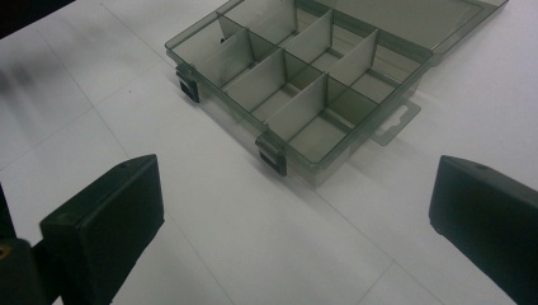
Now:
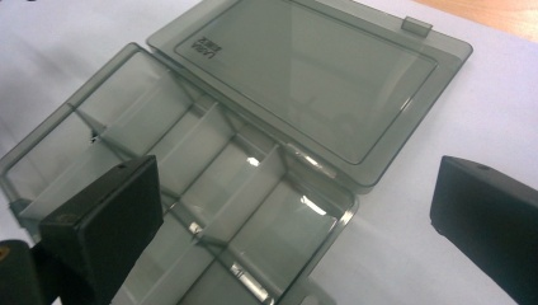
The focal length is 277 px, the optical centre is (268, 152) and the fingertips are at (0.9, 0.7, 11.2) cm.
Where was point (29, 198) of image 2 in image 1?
[192, 64]
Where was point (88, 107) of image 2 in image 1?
[231, 15]
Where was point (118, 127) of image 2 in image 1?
[258, 24]
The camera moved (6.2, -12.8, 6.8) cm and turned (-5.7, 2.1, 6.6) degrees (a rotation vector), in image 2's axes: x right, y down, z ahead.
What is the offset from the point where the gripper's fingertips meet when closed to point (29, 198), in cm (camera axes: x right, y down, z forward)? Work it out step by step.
In image 1: (192, 64)
Lens distortion: small
Corrected for the turn = (192, 64) rotated by (5.7, -2.1, -6.6) degrees = (166, 42)
Parallax in y = 42 - 198 = -156 px
Pixels from centre = 42 - 152 = -110 px
Depth = (focal length · move down - pixels from centre · move ahead) / parallax = (277 · (-12.8) - (-110) · 6.8) / (-156) = (-3545.6 - (-748)) / (-156) = -2797.6 / (-156) = 17.9 cm
Right of the camera ≈ -15.6 cm
Down from the camera ≈ 3.1 cm
From the fingertips = (right, down, depth) - fingertips = (-15.6, 3.1, 17.9) - (0.9, 0.7, 11.2) = (-16.5, 2.4, 6.7) cm
Would closing now pinch that exact spot? no
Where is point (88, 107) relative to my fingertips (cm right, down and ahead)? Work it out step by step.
In image 1: (231, 15)
Lens distortion: small
Corrected for the turn = (231, 15) rotated by (5.7, -2.1, -6.6) degrees = (200, -16)
Parallax in y = -16 - 107 = -123 px
Pixels from centre = -16 - 152 = -168 px
Depth = (focal length · move down - pixels from centre · move ahead) / parallax = (277 · (-12.8) - (-168) · 6.8) / (-123) = (-3545.6 - (-1142.4)) / (-123) = -2403.2 / (-123) = 19.5 cm
Right of the camera ≈ -12.8 cm
Down from the camera ≈ -3.2 cm
From the fingertips = (right, down, depth) - fingertips = (-12.8, -3.2, 19.5) - (0.9, 0.7, 11.2) = (-13.7, -3.9, 8.3) cm
Would closing now pinch that exact spot? no
